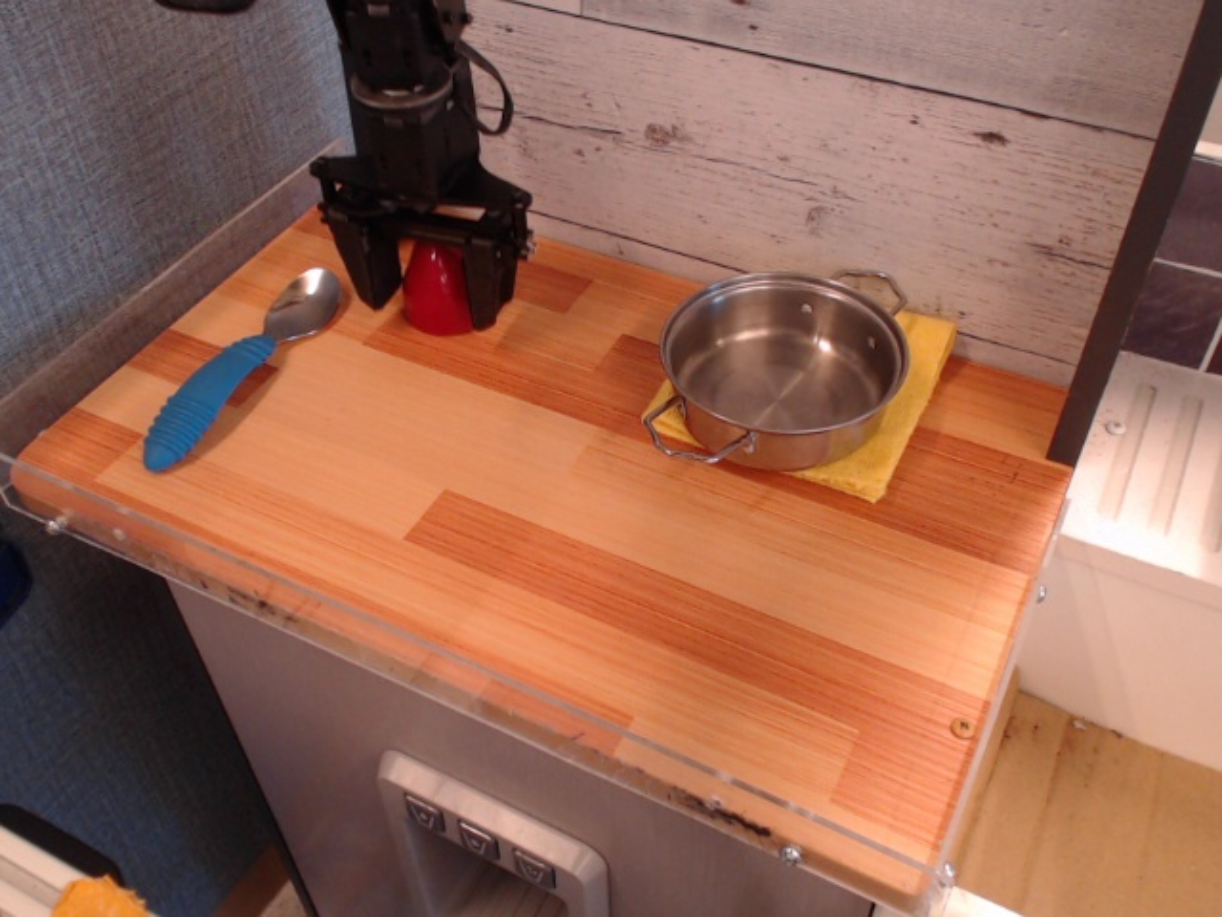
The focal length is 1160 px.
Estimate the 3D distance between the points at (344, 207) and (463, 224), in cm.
5.3
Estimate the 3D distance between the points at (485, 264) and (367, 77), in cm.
8.8
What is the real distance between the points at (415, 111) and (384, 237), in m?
0.09
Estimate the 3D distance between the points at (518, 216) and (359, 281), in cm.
8.9
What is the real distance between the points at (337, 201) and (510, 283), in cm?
8.3
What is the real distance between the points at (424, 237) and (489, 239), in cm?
3.8
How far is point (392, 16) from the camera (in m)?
0.43
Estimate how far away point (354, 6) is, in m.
0.43
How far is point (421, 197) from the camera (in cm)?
48.2
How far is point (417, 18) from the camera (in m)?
0.43
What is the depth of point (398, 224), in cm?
50.6
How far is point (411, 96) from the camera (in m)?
0.45
